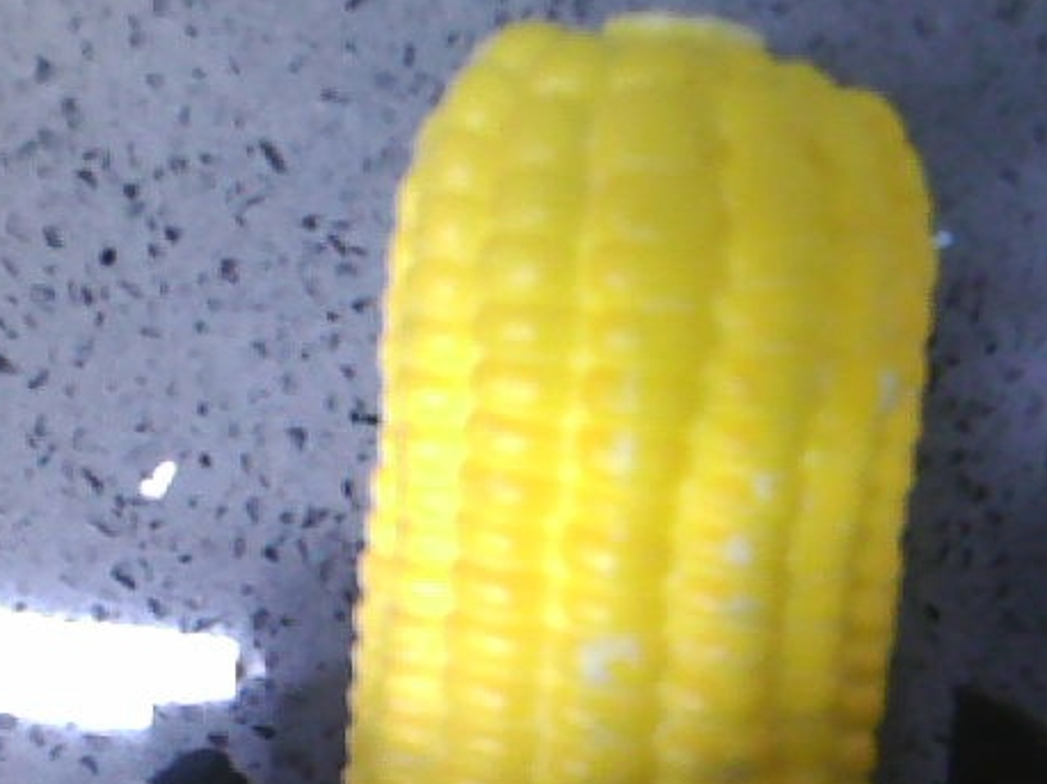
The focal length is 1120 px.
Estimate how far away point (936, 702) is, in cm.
13.8
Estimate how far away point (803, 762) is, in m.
0.091
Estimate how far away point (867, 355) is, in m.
0.089
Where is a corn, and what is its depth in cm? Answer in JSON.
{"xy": [664, 254], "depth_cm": 8.3}
